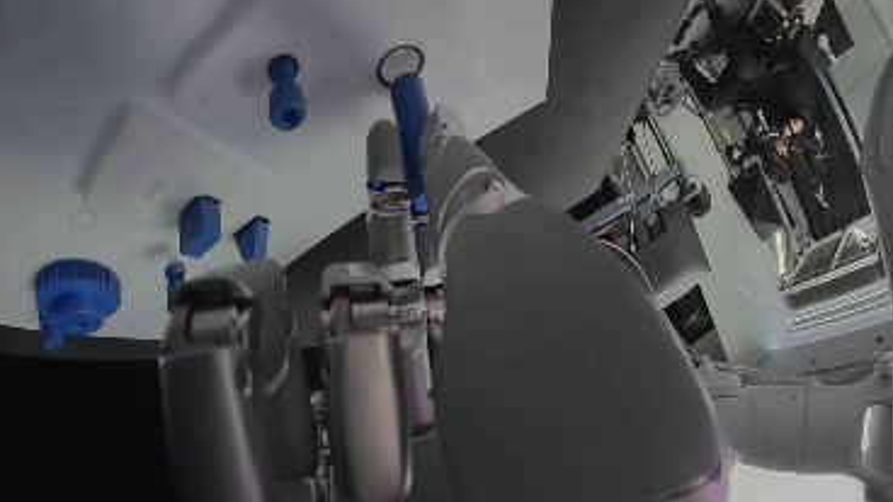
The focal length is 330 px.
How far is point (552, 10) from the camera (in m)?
0.17
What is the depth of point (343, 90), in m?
0.13
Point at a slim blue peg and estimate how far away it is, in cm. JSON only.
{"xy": [408, 115], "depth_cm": 13.2}
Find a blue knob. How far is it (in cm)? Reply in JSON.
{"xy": [285, 86], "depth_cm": 9.6}
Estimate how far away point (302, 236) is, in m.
0.22
